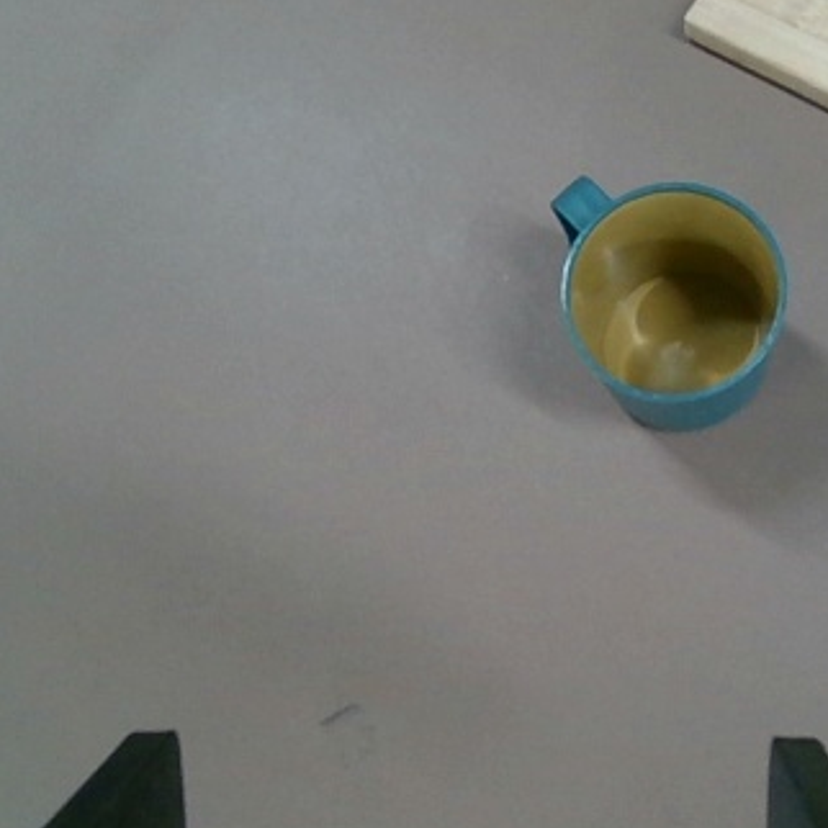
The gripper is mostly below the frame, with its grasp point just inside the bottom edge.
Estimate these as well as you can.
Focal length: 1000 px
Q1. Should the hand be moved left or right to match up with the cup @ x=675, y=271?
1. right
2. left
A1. 1

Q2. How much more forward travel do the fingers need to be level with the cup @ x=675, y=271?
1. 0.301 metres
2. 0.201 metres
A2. 1

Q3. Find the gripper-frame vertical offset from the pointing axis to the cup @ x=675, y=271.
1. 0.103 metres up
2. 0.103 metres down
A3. 1

